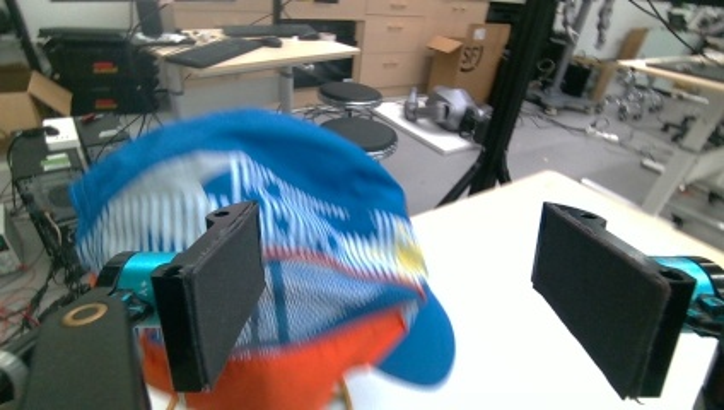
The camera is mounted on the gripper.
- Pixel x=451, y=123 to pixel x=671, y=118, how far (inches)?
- 110.3 inches
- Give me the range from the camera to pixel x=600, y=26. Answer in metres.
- 3.472 metres
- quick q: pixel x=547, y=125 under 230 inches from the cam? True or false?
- true
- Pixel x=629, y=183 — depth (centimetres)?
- 234.8 centimetres
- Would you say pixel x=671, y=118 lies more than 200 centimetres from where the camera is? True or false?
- true
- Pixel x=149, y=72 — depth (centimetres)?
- 234.4 centimetres
